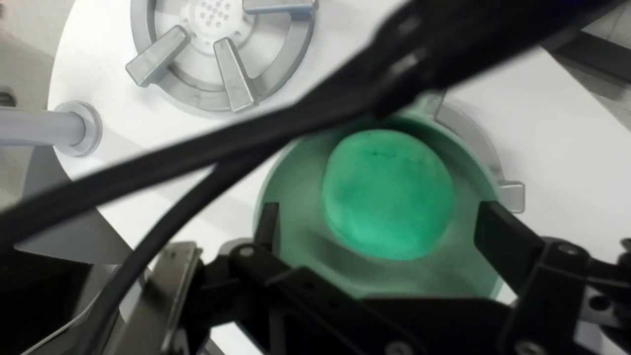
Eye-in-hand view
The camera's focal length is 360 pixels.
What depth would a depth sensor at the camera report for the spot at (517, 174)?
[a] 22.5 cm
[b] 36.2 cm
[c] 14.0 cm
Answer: [a]
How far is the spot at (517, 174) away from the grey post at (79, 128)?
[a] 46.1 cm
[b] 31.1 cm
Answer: [b]
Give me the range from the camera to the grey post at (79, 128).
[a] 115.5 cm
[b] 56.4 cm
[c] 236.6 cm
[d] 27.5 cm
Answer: [d]
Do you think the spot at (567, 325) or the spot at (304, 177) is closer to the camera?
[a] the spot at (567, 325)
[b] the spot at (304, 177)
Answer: [a]
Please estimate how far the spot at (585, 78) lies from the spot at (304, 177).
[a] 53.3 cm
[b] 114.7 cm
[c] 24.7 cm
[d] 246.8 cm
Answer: [b]
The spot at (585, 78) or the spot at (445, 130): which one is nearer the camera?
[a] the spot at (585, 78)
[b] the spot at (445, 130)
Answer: [b]
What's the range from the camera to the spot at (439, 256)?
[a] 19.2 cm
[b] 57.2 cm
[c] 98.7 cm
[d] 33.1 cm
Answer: [a]
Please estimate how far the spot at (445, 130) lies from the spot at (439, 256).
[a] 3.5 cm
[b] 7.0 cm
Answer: [b]
